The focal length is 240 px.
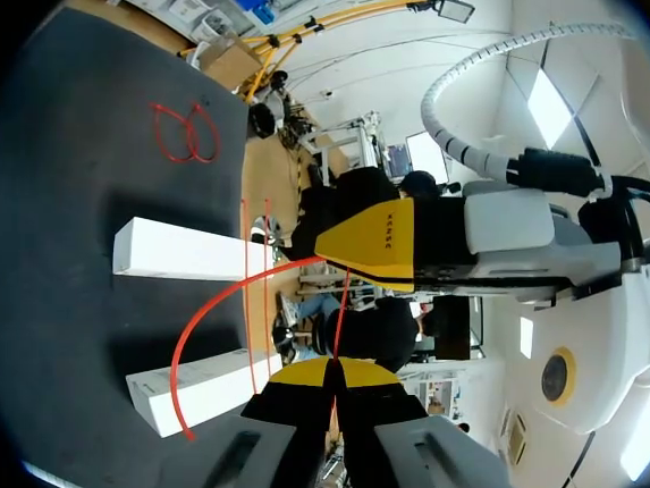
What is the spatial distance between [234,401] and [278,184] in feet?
6.43

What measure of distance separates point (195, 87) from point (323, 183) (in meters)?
2.35

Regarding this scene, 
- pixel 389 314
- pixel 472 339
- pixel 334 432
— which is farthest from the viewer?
pixel 472 339

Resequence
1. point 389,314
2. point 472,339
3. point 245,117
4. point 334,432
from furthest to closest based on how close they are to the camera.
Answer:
point 472,339, point 334,432, point 389,314, point 245,117

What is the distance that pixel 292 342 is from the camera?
178.0 centimetres

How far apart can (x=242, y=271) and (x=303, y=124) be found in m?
2.48

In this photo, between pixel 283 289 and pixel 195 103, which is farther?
pixel 283 289

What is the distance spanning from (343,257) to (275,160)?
84.95 inches

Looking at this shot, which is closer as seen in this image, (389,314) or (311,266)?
(389,314)

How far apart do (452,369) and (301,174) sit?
446.7 cm

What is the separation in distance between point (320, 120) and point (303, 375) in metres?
3.32

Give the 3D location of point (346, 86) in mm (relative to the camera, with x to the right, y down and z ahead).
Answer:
(227, -1817, 2325)

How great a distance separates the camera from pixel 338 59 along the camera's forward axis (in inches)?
75.02

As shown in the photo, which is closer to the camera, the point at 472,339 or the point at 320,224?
the point at 320,224

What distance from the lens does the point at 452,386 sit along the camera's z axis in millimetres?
3392

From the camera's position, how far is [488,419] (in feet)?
9.68

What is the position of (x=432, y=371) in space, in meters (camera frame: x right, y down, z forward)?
(2.128, 2.523, 3.912)

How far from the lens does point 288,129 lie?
227.7 cm

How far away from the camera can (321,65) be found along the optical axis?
198.1 cm

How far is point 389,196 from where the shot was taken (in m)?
1.21

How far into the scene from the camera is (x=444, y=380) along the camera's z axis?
3.46 meters

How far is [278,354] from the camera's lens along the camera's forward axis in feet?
1.39

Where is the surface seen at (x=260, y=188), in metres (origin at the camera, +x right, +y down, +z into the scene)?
(-0.520, -0.444, 1.844)
